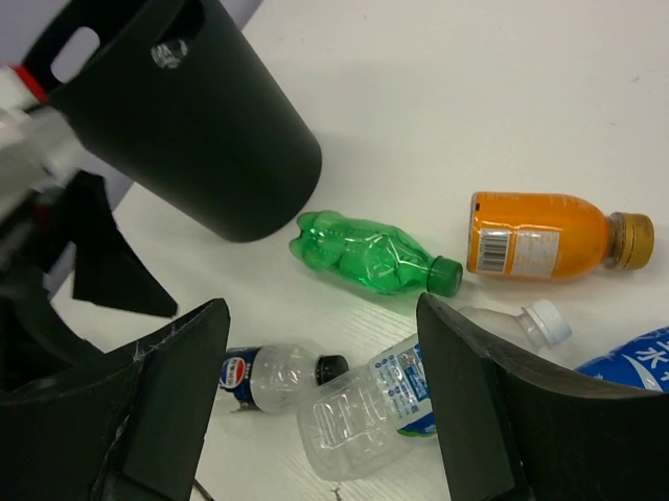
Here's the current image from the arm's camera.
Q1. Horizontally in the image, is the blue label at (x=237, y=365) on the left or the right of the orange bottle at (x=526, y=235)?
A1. left

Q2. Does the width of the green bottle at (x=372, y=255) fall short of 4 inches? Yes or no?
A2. yes

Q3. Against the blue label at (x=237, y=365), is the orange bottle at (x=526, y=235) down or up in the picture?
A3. up

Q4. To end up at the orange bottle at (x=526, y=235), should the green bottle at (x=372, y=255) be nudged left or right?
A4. right

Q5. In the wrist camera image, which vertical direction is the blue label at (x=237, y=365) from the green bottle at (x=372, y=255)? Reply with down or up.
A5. down

